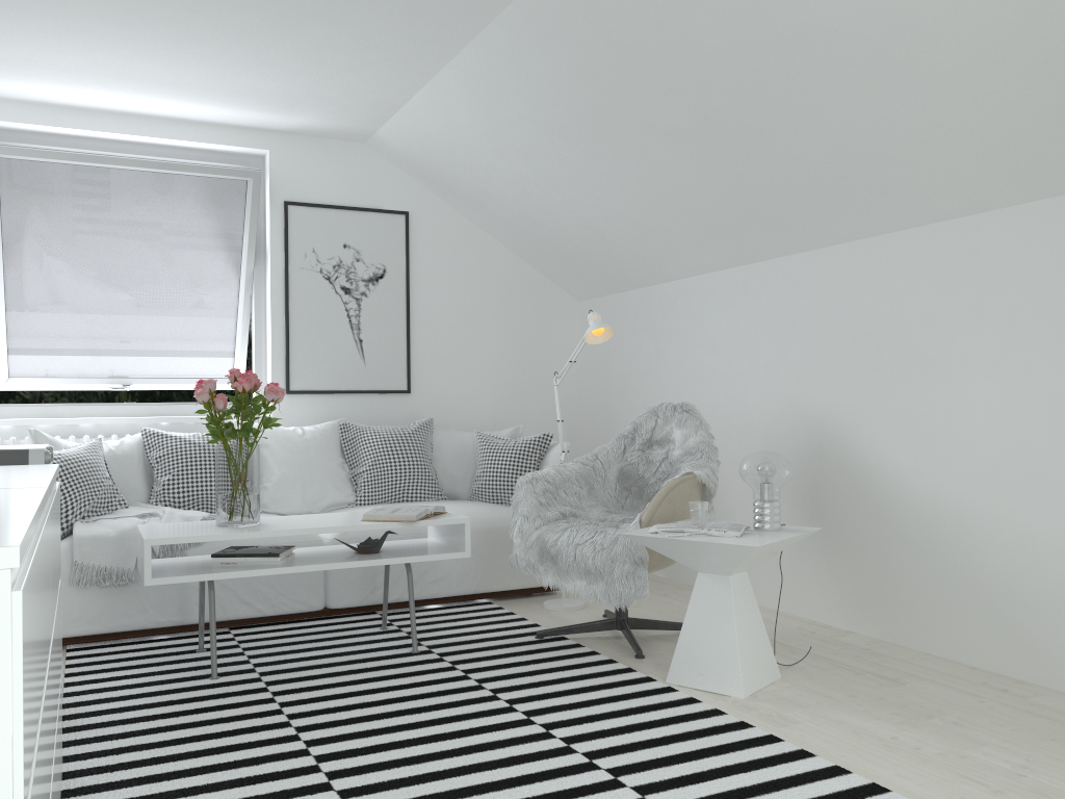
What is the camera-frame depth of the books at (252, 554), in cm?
352.4
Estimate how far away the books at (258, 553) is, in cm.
353.1
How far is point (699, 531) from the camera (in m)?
3.158
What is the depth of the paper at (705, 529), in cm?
316.5
